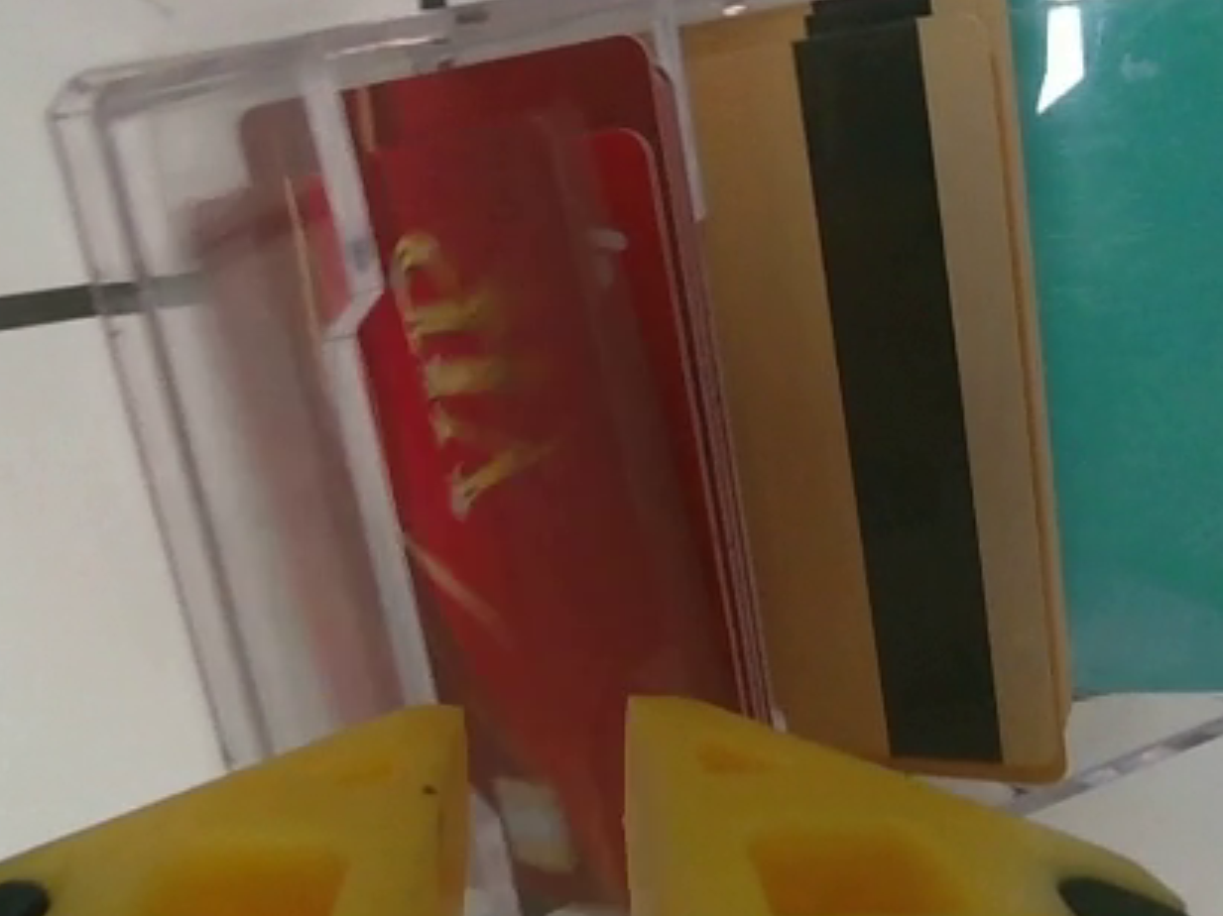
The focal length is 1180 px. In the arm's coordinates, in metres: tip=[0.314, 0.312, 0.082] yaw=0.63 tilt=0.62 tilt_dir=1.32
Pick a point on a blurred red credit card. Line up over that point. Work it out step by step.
Blurred red credit card: at (540, 468)
Going straight down, the gripper lands at: (394, 641)
Gap right in the image ≈ 0.014 m
Gap up in the image ≈ 0.018 m
Image right, in the arm's axes = (cos(yaw), sin(yaw)) = (cos(0.63), sin(0.63)) = (0.808, 0.589)
Image up, in the arm's axes = (-sin(yaw), cos(yaw)) = (-0.589, 0.808)
Move = gap right × image right + gap up × image up = 0.014 × (0.808, 0.589) + 0.018 × (-0.589, 0.808) = (0.001, 0.023) m
Target = tip + move = (0.314, 0.312) + (0.001, 0.023) = (0.315, 0.335) m
Length of the move = √(0.001² + 0.023²) = 0.023 m
Lined up before moving (within 0.02 m)? 0.023 ≥ 0.02, so no
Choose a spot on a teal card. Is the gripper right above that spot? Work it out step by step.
Teal card: at (1164, 289)
Going straight down, the gripper lands at: (394, 641)
Gap right in the image ≈ 0.081 m
Gap up in the image ≈ 0.034 m
Image right, in the arm's axes = (cos(yaw), sin(yaw)) = (cos(0.63), sin(0.63)) = (0.808, 0.589)
Image up, in the arm's axes = (-sin(yaw), cos(yaw)) = (-0.589, 0.808)
Move = gap right × image right + gap up × image up = 0.081 × (0.808, 0.589) + 0.034 × (-0.589, 0.808) = (0.045, 0.075) m
Target = tip + move = (0.314, 0.312) + (0.045, 0.075) = (0.359, 0.387) m
Length of the move = √(0.045² + 0.075²) = 0.087 m
Lined up (within 0.02 m)? 0.087 ≥ 0.02, so no
